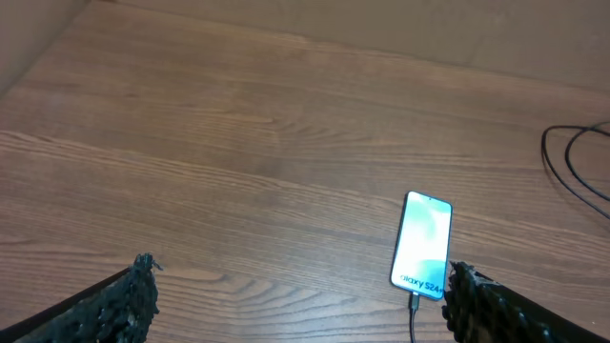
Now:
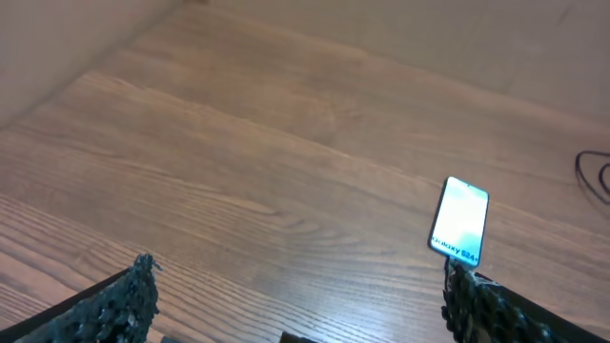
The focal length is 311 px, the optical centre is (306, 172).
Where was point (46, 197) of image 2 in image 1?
out of view
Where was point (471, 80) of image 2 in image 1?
[429, 56]
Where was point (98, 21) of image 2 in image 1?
out of view
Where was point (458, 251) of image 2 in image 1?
[422, 284]
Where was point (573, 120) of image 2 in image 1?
[538, 88]
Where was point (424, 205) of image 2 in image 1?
[384, 231]
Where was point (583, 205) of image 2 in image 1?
[549, 195]
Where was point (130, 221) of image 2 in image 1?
hidden
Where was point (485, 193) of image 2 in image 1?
[448, 205]
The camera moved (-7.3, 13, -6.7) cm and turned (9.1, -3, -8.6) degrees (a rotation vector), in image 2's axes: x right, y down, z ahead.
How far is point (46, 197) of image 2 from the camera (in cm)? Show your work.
In image 1: out of view, so can't triangulate
Depth by eye ≈ 43.0 cm
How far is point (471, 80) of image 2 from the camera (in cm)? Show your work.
In image 1: (429, 56)
Lens distortion: small
With the camera's turn undone = (429, 56) rotated by (-9.1, 3, 8.6) degrees = (455, 128)
Disparity in y = 128 − 80 = 48 px
Pixels from centre = 128 − 172 = -44 px
Depth = (focal length × move down − pixels from centre × move ahead) / disparity = (311 × 13 − (-44) × (-6.7)) / 48 = (4043 − 294.8) / 48 = 3748.2 / 48 = 78.1 cm
